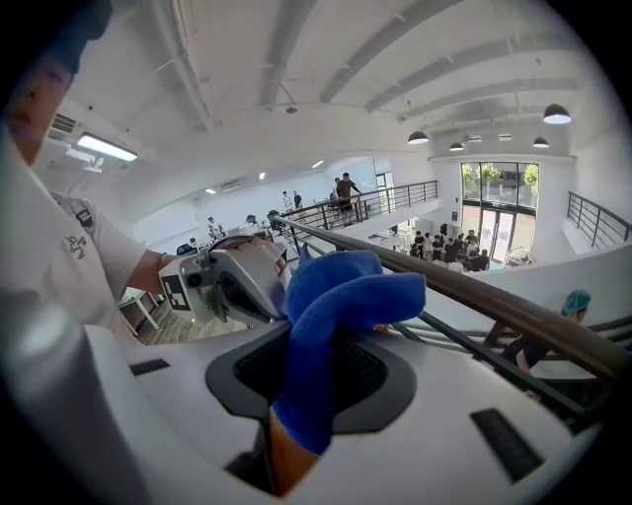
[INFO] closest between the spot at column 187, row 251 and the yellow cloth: Yellow cloth not found.
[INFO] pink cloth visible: No.
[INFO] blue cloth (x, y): column 342, row 296
